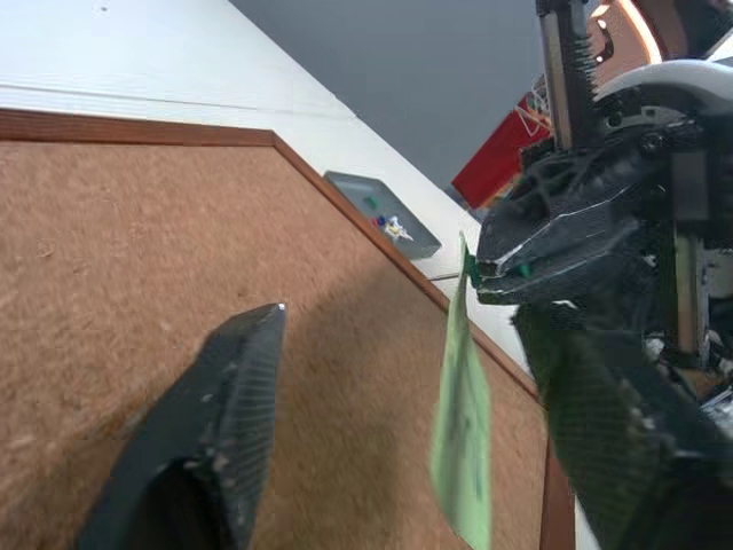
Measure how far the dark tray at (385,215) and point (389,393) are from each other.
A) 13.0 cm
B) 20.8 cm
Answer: B)
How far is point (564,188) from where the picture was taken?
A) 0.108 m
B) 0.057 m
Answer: A)
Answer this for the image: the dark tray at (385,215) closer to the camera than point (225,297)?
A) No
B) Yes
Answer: A)
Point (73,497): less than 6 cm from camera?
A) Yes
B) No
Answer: B)
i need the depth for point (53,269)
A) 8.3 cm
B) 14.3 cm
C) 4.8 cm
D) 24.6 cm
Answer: B)
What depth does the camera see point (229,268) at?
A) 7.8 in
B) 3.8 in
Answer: A)
